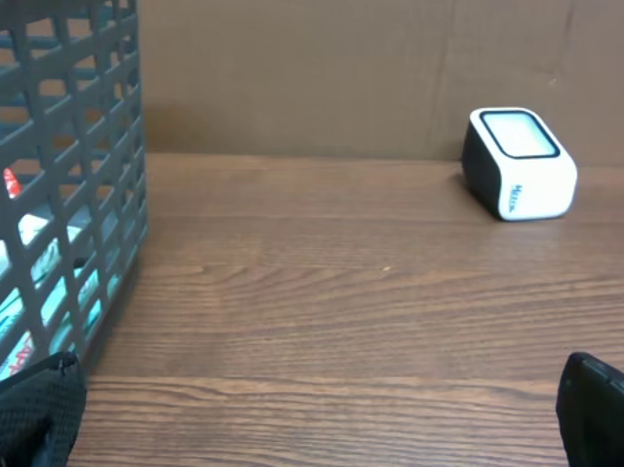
Is the fingertip distance to the grey basket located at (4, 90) shorter than 6 cm?
=> No
